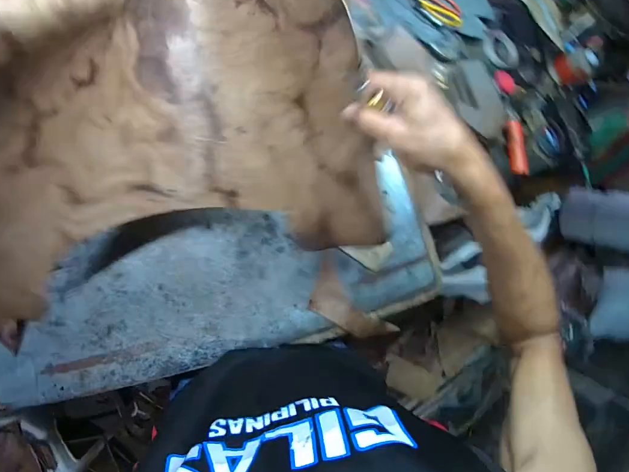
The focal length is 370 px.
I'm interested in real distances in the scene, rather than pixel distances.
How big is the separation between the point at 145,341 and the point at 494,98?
2.495ft

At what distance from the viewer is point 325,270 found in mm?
555

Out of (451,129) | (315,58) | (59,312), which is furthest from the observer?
(59,312)

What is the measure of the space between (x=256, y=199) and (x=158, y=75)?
0.193m

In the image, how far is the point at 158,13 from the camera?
1.141ft

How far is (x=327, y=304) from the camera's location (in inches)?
21.67

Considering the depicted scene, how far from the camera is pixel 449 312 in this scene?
1.640 metres

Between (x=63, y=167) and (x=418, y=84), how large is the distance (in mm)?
358

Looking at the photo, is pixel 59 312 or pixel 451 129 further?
pixel 59 312

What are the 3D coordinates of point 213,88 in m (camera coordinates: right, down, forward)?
(-0.113, -0.175, 0.401)

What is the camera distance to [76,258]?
1.554 ft

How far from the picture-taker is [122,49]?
0.324m

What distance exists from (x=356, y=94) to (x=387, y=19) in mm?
457

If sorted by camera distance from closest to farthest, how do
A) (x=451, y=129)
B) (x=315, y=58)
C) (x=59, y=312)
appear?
(x=451, y=129), (x=315, y=58), (x=59, y=312)

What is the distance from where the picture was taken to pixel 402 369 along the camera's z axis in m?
1.539

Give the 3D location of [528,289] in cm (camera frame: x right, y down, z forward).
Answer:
(21.5, 5.0, 32.0)

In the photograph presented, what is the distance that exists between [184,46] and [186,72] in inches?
1.30

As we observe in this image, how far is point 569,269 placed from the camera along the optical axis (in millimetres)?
1459

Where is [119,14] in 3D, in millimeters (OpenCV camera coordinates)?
(-190, -236, 295)

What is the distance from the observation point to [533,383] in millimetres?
264

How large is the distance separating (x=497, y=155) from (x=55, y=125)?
2.530ft

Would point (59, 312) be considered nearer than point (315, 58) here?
No
